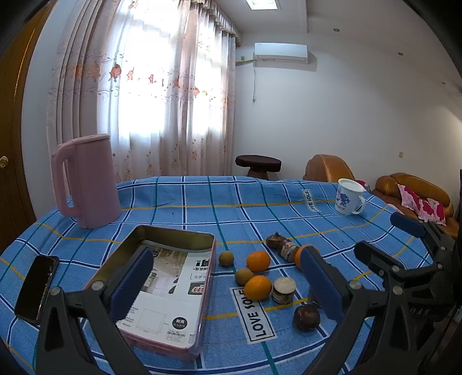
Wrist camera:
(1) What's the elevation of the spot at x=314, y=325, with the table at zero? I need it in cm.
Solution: 1.6 centimetres
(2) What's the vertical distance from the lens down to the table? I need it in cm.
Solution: 21.5 centimetres
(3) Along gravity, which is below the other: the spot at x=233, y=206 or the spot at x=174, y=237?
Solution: the spot at x=233, y=206
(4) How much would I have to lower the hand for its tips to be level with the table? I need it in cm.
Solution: 13.2 centimetres
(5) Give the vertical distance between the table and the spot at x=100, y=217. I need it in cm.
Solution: 2.0 centimetres
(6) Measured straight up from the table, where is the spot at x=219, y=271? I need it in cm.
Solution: 0.0 centimetres
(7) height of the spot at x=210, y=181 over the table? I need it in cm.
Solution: 5.3 centimetres
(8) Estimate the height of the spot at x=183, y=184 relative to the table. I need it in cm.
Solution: 4.6 centimetres
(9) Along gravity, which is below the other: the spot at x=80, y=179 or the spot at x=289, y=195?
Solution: the spot at x=289, y=195
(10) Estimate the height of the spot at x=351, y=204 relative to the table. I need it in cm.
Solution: 3.7 centimetres
